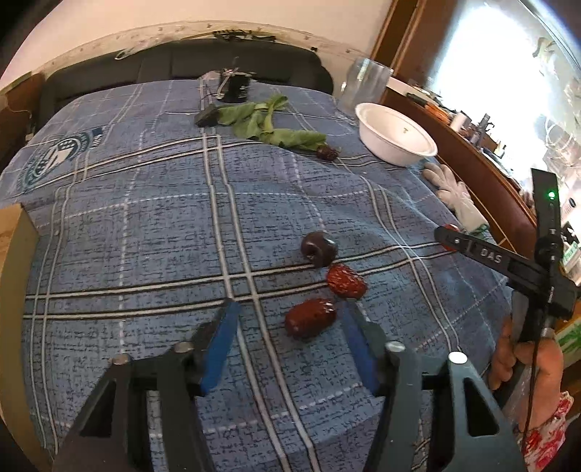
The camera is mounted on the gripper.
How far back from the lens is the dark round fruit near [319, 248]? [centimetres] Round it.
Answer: roughly 15 centimetres
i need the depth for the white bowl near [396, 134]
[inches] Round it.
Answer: roughly 13 inches
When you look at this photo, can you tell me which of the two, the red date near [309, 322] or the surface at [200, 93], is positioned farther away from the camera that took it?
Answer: the surface at [200, 93]
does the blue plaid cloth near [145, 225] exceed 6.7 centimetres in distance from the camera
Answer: yes
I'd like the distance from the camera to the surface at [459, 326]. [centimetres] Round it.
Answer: roughly 15 centimetres
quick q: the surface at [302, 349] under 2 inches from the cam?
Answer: no
